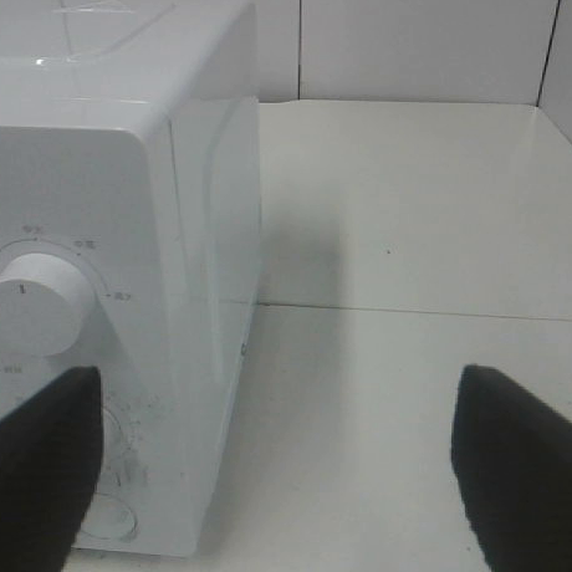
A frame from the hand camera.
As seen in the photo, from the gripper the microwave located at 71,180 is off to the left.
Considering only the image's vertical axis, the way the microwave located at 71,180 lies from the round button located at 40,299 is up.
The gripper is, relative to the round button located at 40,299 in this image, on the right.
